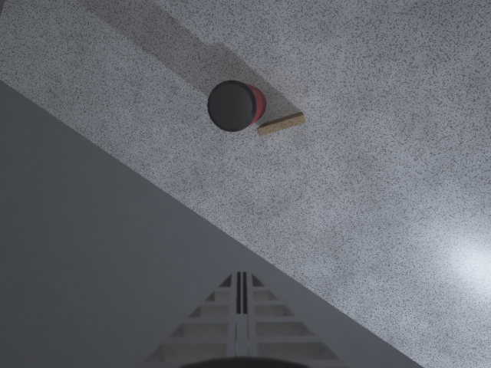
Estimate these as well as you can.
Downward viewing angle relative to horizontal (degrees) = 71
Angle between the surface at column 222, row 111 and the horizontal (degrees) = 0
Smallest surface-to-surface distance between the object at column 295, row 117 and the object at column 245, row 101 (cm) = 0.8
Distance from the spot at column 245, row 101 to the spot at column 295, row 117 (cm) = 7.8
